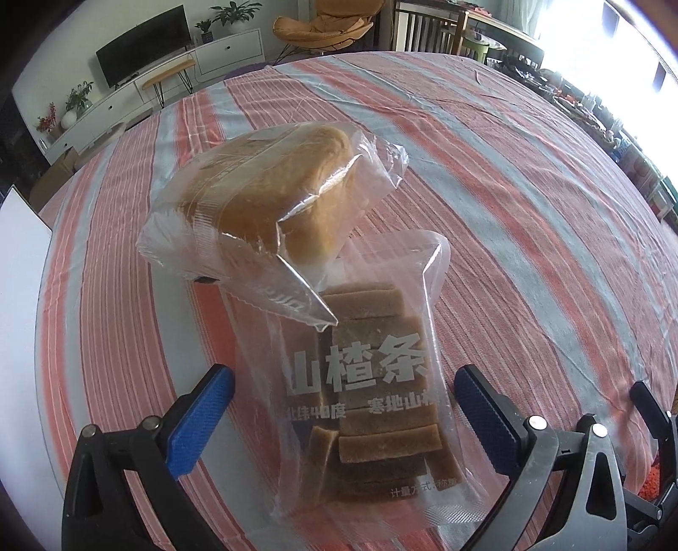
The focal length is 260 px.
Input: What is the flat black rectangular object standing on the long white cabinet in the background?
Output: a television
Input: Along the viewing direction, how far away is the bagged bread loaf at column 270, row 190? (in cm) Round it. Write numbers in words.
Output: nine centimetres
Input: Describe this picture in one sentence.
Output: A gripper reaches toward a clear bag of brown sticks with white Chinese lettering, next to a piece of bread in clear plastic, on a striped cloth in a living space.
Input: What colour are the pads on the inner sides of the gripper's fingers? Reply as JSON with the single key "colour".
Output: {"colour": "blue"}
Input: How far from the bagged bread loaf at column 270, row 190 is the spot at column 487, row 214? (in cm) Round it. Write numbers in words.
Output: fourteen centimetres
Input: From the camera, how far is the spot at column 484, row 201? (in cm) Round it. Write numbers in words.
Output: sixteen centimetres
